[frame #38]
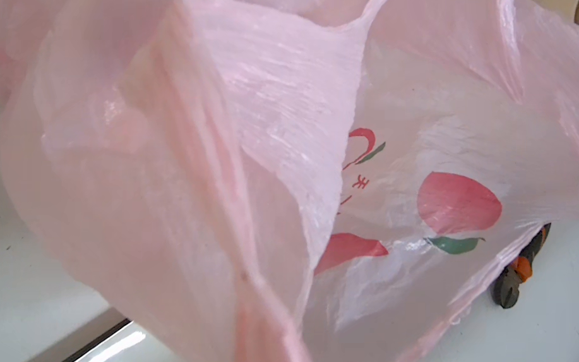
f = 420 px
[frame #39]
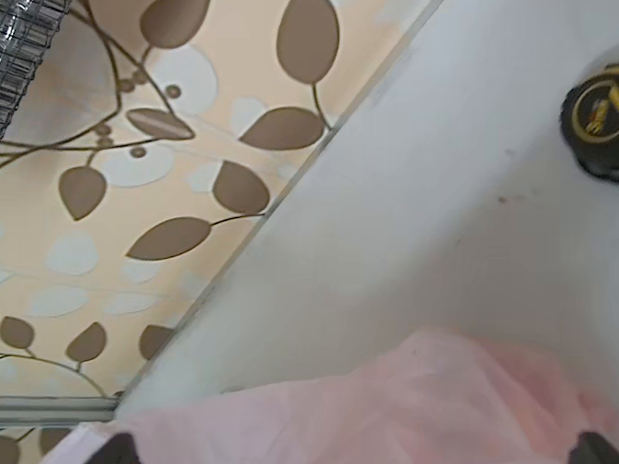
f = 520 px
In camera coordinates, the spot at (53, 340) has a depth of 83.7 cm.
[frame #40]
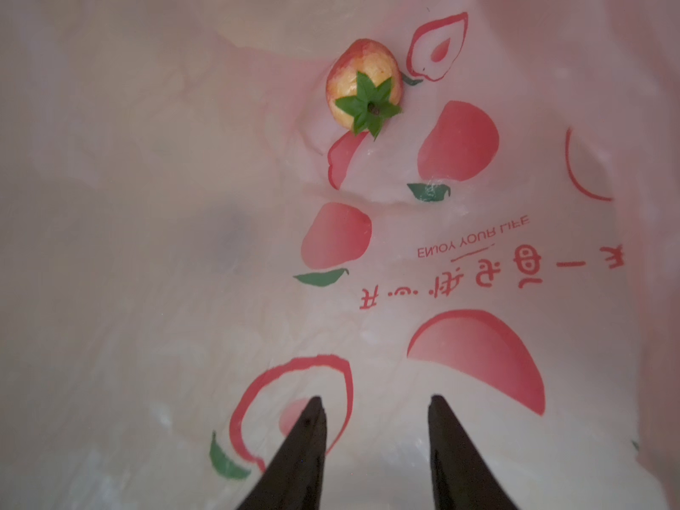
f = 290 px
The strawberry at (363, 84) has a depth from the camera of 19.5 cm.
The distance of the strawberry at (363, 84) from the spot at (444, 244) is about 11.8 cm.
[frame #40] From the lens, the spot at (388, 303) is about 19.2 cm away.
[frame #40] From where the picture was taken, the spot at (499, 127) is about 16.1 cm away.
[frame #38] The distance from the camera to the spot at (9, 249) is 25.4 cm.
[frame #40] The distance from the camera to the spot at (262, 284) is 24.8 cm.
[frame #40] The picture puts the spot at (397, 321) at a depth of 18.7 cm.
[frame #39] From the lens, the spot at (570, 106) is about 33.0 cm away.
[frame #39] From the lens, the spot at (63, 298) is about 76.9 cm away.
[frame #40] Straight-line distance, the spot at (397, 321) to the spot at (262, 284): 11.9 cm.
